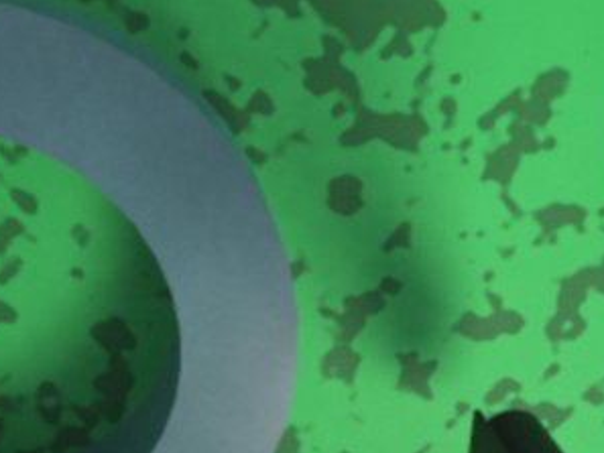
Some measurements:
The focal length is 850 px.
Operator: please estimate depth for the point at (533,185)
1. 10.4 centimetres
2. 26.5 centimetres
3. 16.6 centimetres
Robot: 3
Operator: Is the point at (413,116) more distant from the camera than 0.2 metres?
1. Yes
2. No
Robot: 2
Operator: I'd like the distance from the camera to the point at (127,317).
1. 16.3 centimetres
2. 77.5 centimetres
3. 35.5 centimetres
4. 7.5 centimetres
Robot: 1
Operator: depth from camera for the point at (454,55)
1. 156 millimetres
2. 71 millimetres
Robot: 1
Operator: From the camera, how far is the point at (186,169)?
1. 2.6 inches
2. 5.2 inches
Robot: 2
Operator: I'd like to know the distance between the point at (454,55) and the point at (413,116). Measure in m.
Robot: 0.013 metres.
